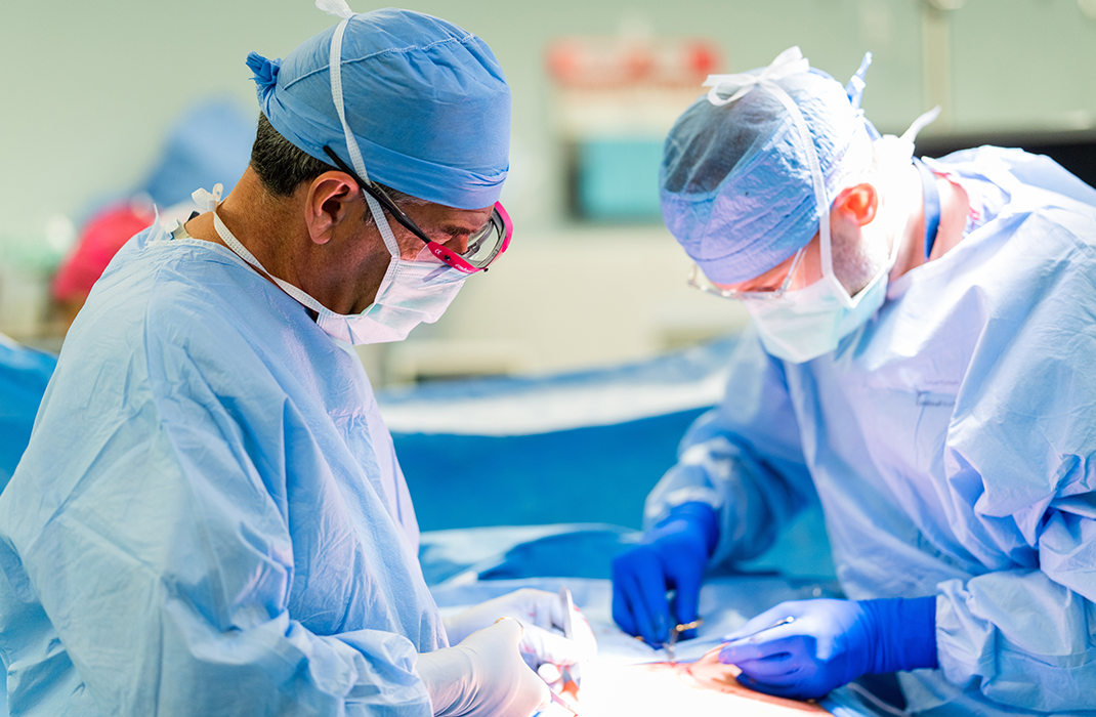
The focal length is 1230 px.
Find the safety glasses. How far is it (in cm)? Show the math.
Position in the image: (476, 239)
Edge pixels: (324, 150), (499, 254)
Size in pixels = sqrt((499 - 324)^2 + (254 - 150)^2) = 204 px
Real size ≈ 19.5 cm
Depth = focal length * real size / size in pixels = 1230 * 19.5 / 204 = 117.6 cm
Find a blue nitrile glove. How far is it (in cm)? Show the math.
Position in the image: (831, 643)
Edge pixels: (721, 661), (934, 626)
Size in pixels = sqrt((934 - 721)^2 + (661 - 626)^2) = 216 px
Real size ≈ 22.3 cm
Depth = focal length * real size / size in pixels = 1230 * 22.3 / 216 = 127.0 cm
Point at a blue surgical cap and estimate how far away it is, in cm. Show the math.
Position in the image: (399, 106)
Edge pixels: (250, 55), (509, 140)
Size in pixels = sqrt((509 - 250)^2 + (140 - 55)^2) = 273 px
Real size ≈ 24.0 cm
Depth = focal length * real size / size in pixels = 1230 * 24.0 / 273 = 108.1 cm
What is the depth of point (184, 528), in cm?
95.4
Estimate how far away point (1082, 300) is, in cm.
119.5
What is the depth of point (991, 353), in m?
1.234
